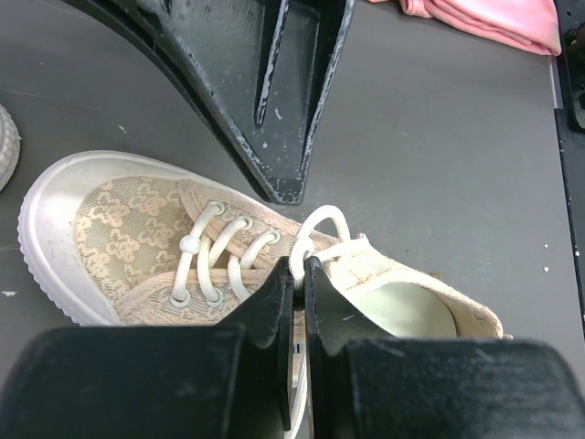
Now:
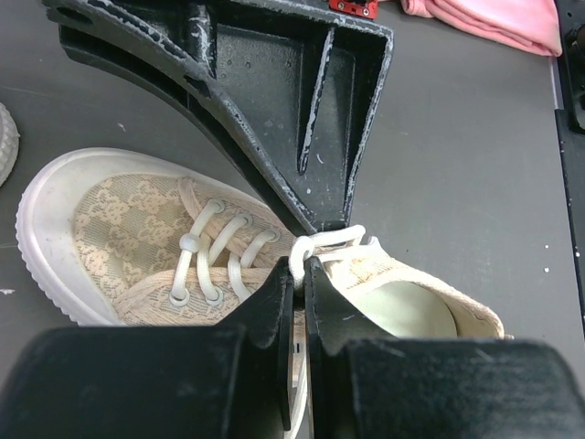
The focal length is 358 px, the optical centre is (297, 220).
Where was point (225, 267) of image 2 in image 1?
[225, 268]
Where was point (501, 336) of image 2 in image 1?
[500, 336]
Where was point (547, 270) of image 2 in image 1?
[546, 269]
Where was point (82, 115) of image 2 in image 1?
[83, 118]
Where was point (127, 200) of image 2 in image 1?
[128, 203]
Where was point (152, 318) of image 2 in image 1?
[153, 320]
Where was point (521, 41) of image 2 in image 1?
[520, 41]
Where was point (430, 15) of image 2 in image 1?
[429, 15]
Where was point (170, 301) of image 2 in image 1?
[171, 302]
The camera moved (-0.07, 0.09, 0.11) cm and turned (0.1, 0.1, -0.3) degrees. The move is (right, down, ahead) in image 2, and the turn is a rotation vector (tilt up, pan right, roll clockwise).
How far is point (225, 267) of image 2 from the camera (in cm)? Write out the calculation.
Match in image 1: (225, 268)
Lens distortion: small
Corrected for the turn = (225, 268) rotated by (-0.1, -0.1, 0.3) degrees = (224, 268)
Shift in x = 224 - 225 = -1 px, too small to triangulate
Estimated depth ≈ 16.5 cm
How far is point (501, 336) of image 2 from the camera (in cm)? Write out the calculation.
Match in image 1: (500, 336)
Lens distortion: small
Corrected for the turn = (500, 336) rotated by (-0.1, -0.1, 0.3) degrees = (499, 338)
Shift in x = 499 - 501 = -2 px, too small to triangulate
Estimated depth ≈ 15.8 cm
